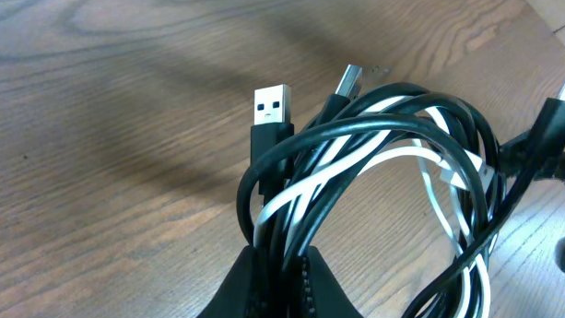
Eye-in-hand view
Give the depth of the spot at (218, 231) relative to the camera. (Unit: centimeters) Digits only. 28.5
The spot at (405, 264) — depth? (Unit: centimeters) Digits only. 33.8
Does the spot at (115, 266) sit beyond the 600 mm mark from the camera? no
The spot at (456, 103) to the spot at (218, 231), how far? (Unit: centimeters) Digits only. 23.1
